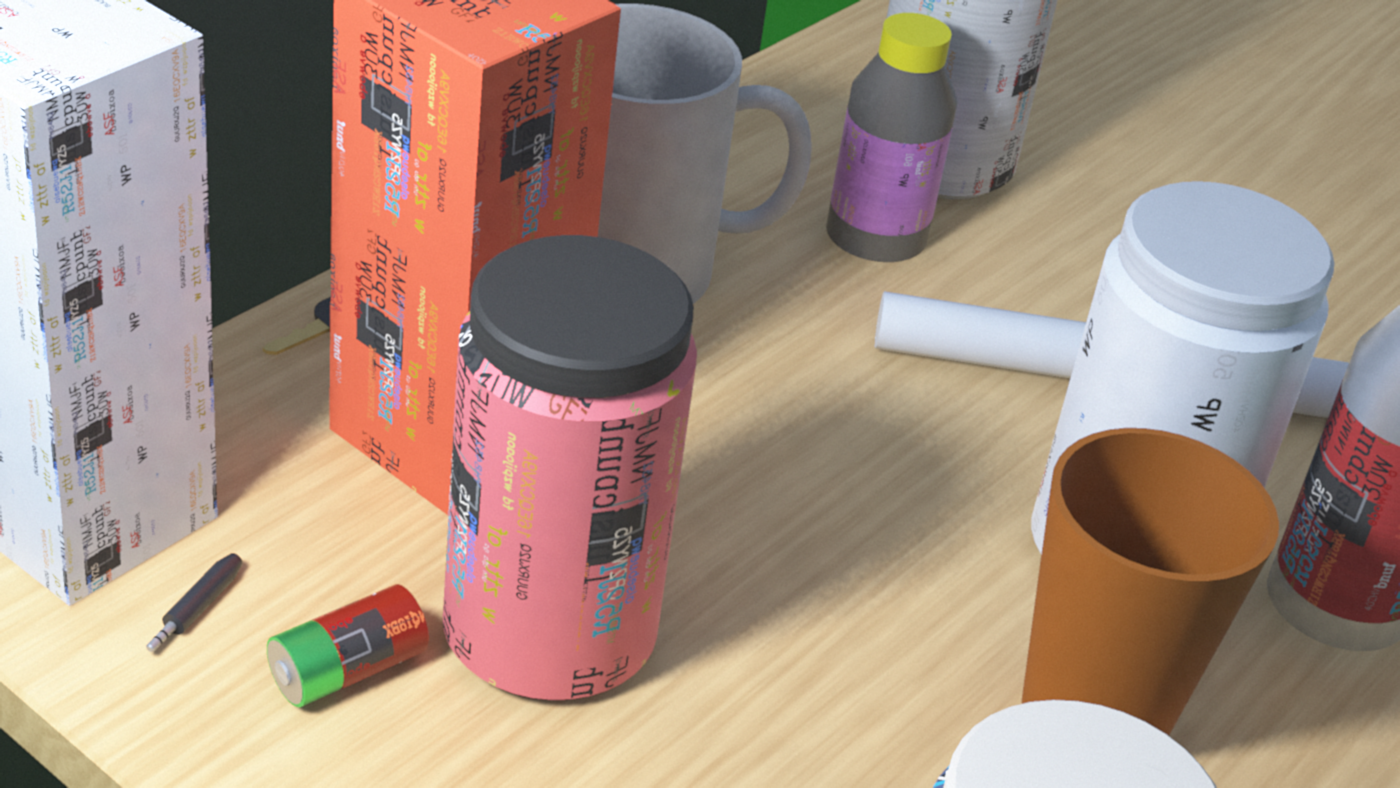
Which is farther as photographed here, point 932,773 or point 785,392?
point 785,392

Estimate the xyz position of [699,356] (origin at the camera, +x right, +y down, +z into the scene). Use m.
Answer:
(0.000, -0.016, 0.928)

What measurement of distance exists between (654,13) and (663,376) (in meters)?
0.295

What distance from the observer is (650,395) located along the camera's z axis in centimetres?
68.8

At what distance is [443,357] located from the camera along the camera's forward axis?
0.789 metres

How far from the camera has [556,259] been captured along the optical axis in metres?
0.710

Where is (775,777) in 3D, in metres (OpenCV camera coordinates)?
(0.026, 0.132, 0.749)

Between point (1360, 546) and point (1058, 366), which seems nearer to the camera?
point (1360, 546)

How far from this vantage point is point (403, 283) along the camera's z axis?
78.7 centimetres

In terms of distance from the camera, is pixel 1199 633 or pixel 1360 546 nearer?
pixel 1199 633

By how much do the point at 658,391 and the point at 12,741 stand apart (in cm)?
89.6

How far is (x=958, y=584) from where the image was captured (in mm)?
835

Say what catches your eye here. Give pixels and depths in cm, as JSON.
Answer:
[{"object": "box", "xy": [448, 193], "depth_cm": 74.7}, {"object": "battery", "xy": [347, 645], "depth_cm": 74.2}]

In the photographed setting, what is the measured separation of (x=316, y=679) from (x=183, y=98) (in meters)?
0.198

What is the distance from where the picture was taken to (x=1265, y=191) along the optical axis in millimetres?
1087

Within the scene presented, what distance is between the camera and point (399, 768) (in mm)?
733

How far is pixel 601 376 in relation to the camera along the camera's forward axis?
0.672 m

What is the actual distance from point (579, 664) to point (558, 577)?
43 millimetres
